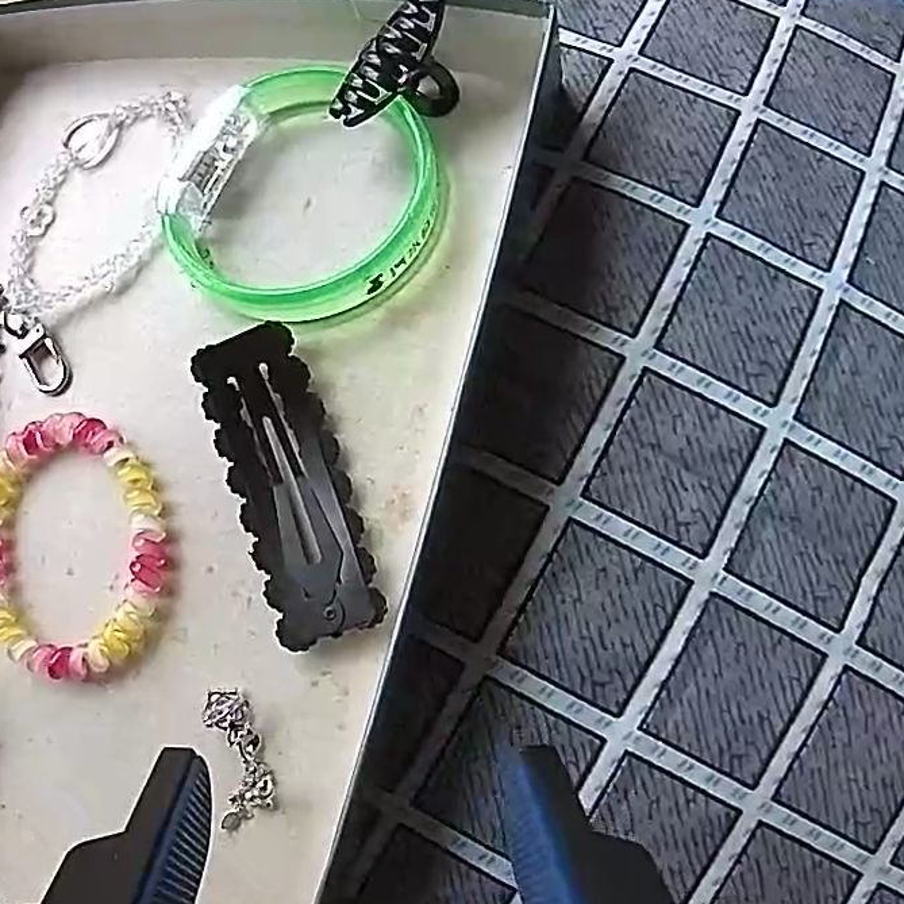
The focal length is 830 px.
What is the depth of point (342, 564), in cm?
20.1
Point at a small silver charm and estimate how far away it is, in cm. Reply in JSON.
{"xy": [229, 711], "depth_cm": 20.8}
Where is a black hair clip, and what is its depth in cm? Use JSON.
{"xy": [296, 515], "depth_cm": 20.6}
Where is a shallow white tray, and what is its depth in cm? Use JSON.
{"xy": [4, 83], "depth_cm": 25.1}
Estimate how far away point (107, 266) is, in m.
0.23
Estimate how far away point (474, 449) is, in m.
0.20
